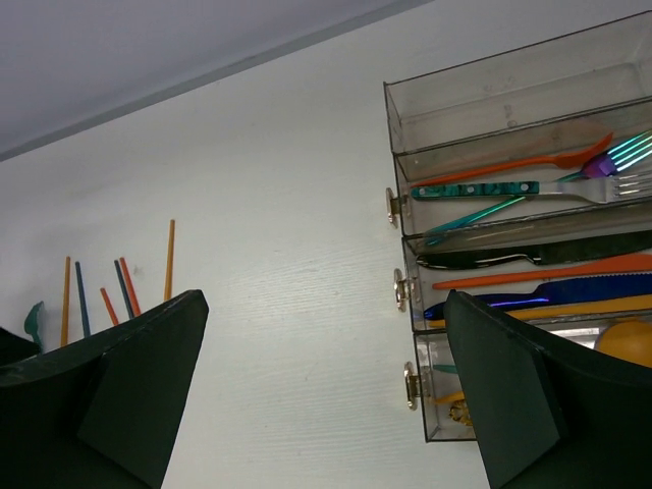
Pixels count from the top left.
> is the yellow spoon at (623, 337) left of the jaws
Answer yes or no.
no
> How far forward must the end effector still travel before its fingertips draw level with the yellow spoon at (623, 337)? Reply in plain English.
Along the gripper's pointing direction, the yellow spoon at (623, 337) lies ahead of the fingertips by 2.5in.
